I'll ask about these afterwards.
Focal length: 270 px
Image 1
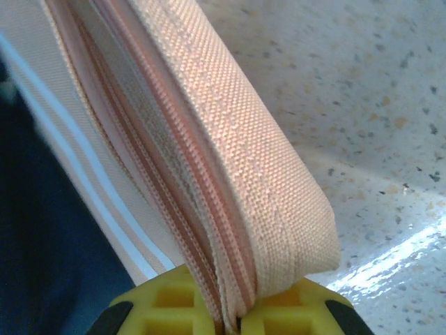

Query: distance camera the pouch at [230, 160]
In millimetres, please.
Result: around 59 millimeters
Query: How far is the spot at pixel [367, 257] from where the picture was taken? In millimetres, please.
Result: around 113 millimeters
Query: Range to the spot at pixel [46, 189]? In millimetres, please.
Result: around 183 millimeters
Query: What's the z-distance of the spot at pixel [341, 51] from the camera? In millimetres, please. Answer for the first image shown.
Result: around 96 millimeters
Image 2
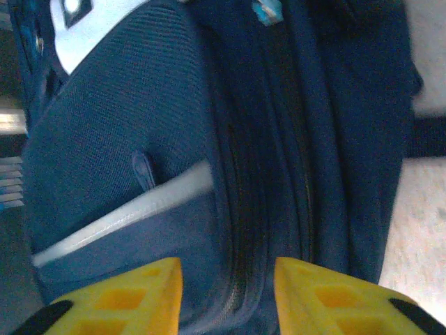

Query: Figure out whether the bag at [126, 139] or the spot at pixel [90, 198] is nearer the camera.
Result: the bag at [126, 139]
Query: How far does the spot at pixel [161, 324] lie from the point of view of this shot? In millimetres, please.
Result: around 67 millimeters
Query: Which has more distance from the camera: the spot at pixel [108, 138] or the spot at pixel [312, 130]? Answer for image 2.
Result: the spot at pixel [108, 138]
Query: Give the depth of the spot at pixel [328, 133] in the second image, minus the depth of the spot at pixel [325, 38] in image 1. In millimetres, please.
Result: 41 millimeters
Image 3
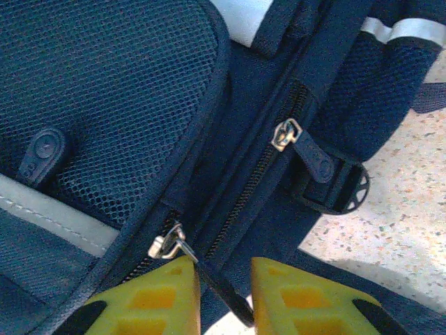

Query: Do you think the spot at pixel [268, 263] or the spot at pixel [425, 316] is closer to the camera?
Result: the spot at pixel [268, 263]
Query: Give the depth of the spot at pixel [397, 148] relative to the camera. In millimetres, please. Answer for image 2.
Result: around 142 millimeters
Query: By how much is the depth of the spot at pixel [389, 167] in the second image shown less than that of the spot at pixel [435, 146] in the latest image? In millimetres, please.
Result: 34 millimeters
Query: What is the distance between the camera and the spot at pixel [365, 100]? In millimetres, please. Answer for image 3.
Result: around 145 millimeters
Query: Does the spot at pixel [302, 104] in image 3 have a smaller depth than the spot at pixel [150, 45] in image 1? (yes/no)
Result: no
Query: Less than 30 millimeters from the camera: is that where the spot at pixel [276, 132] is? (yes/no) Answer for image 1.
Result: no
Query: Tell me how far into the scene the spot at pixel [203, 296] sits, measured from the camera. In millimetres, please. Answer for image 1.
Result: around 64 millimeters
